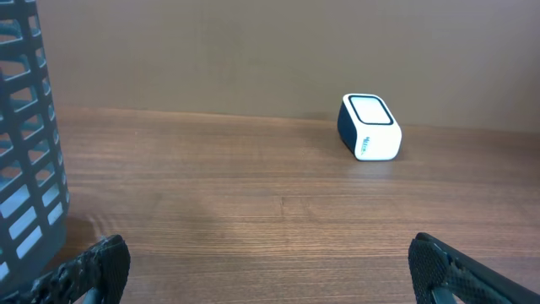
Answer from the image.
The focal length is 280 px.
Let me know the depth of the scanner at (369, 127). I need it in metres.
0.484 m
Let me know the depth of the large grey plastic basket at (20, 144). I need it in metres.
0.199 m
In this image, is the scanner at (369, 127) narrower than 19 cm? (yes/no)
yes
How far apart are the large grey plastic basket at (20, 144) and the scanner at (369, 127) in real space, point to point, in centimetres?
46.0 cm
